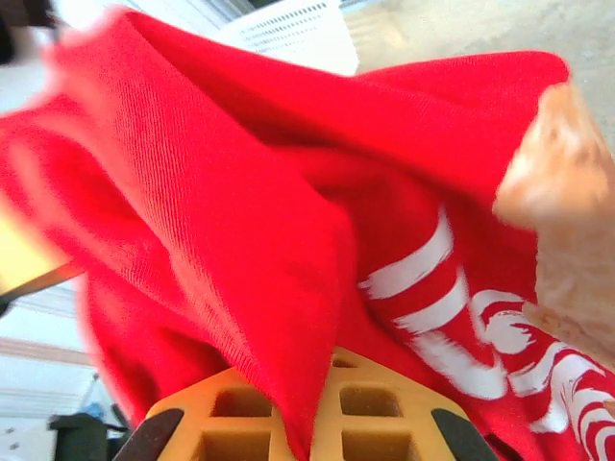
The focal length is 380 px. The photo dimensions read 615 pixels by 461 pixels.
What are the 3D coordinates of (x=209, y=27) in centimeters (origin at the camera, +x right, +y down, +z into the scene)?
(-19.5, -41.1, 77.0)

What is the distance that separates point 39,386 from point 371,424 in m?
0.857

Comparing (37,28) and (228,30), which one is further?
(228,30)

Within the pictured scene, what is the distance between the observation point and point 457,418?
0.205 feet

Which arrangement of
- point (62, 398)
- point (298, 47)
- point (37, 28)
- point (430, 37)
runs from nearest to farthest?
point (37, 28) < point (430, 37) < point (298, 47) < point (62, 398)

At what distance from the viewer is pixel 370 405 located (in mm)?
75

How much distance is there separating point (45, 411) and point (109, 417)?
16.3 centimetres

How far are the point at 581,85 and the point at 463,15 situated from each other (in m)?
0.189

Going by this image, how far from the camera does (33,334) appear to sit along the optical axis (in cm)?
67.8

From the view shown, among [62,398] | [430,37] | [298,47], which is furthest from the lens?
[62,398]

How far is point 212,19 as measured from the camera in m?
0.770

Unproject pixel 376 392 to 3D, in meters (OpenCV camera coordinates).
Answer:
(0.014, 0.032, 0.073)

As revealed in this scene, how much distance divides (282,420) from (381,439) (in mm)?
17

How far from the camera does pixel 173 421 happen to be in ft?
0.198

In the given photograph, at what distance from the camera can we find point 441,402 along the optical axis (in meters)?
0.067

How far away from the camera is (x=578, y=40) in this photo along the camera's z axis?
34.0 centimetres

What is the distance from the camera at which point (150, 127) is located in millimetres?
69

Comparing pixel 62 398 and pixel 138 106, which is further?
pixel 62 398

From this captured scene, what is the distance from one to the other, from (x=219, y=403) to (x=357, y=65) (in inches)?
21.97

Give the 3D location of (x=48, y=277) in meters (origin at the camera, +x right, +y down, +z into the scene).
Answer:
(-0.075, 0.014, 0.109)

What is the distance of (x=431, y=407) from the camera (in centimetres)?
6.5

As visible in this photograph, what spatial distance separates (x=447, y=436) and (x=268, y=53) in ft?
2.349

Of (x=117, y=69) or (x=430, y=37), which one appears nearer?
(x=117, y=69)
